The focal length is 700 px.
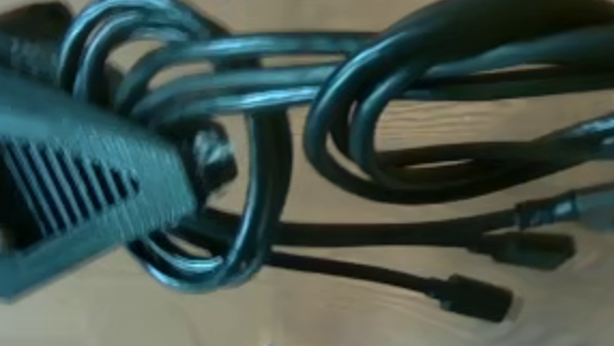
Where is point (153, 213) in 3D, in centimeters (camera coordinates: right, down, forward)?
(-3.6, 1.0, 16.9)

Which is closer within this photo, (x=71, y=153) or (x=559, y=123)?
(x=71, y=153)

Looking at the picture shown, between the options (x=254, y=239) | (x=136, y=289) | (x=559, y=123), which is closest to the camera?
(x=254, y=239)

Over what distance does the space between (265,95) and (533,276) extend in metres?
0.357

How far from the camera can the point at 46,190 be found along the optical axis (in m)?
0.182

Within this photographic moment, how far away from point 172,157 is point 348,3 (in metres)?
0.668

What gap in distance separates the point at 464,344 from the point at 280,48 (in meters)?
0.423

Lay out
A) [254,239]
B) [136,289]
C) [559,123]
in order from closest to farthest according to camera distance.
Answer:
[254,239] < [559,123] < [136,289]

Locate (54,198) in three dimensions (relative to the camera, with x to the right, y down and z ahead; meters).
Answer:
(-0.062, 0.007, 0.181)

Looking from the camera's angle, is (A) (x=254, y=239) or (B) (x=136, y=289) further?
(B) (x=136, y=289)

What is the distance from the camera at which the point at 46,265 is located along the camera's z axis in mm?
186

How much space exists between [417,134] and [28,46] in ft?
1.533

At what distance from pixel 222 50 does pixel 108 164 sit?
0.135ft

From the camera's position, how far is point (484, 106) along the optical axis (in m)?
0.524

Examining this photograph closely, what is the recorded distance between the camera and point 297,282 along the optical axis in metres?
0.884

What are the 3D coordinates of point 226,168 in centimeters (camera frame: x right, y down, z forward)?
(-1.8, -0.1, 16.9)

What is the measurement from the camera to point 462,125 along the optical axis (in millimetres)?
552

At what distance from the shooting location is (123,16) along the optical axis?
0.167 m

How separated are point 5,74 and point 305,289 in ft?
2.295

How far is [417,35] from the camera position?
0.124 metres

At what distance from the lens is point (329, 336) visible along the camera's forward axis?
0.771 metres

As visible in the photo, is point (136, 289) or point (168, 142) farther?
point (136, 289)

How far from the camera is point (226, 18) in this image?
944 millimetres
